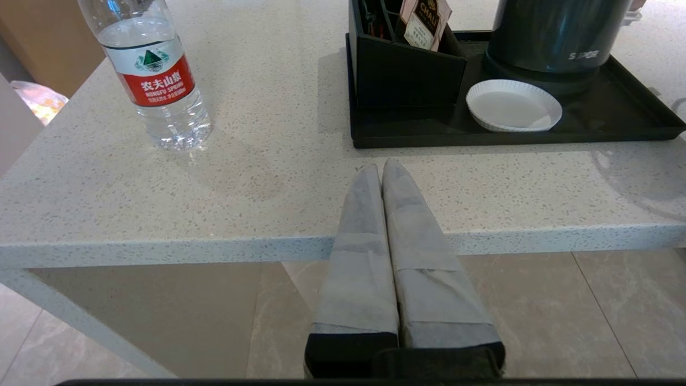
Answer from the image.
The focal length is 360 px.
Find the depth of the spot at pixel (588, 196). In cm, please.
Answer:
About 33.1 cm.
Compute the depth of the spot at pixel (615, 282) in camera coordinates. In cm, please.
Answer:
About 118.7 cm.
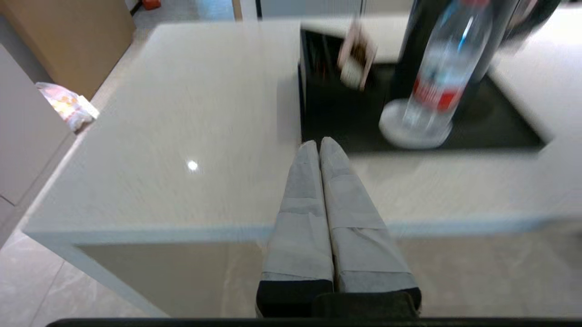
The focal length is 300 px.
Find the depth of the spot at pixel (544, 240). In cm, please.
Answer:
About 121.6 cm.
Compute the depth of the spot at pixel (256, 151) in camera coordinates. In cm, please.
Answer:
About 44.1 cm.
